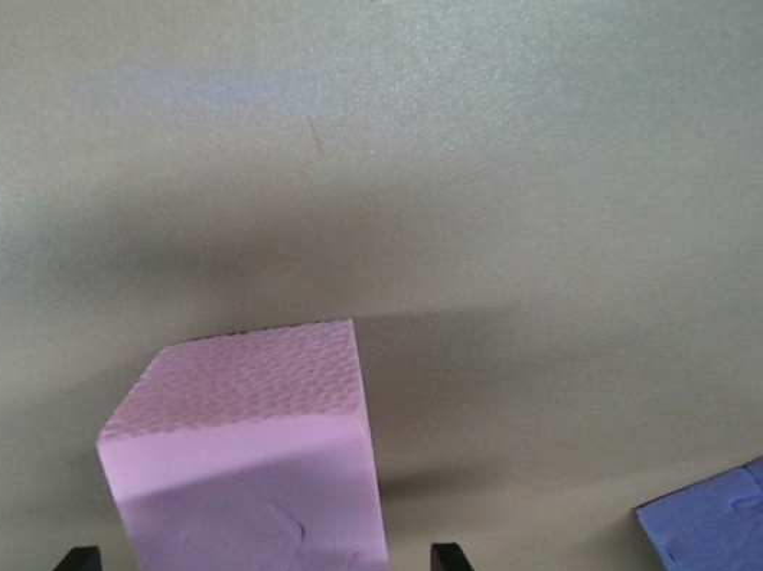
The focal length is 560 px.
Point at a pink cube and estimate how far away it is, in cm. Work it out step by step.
Pixel: (251, 490)
Edge pixels: (118, 509), (376, 473)
Size in the image = √((376 − 118)² + (509 − 473)²) = 260 px
True size ≈ 5.6 cm
Depth = focal length × true size ÷ size in the image = 560 × 5.6 ÷ 260 = 12.1 cm
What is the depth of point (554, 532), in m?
0.19
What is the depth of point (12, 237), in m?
0.17
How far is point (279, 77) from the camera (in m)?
0.15
